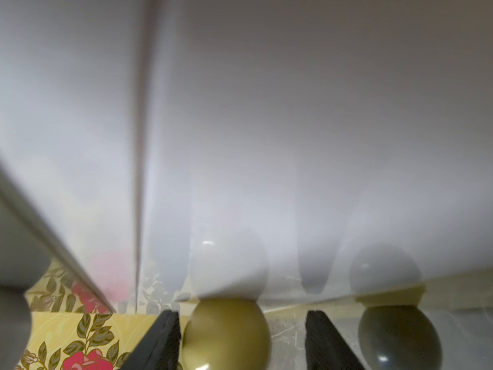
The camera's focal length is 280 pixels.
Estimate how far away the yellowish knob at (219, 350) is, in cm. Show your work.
Actual size ~ 2.8 cm
Edges: (182, 347), (269, 354)
Size in the image = sqrt((269 - 182)**2 + (354 - 347)**2) = 87 px
Depth = focal length * actual size / size in the image = 280 * 2.8 / 87 = 9.0 cm
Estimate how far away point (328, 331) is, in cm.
8.1
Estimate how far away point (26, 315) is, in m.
0.084
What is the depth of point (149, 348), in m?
0.076
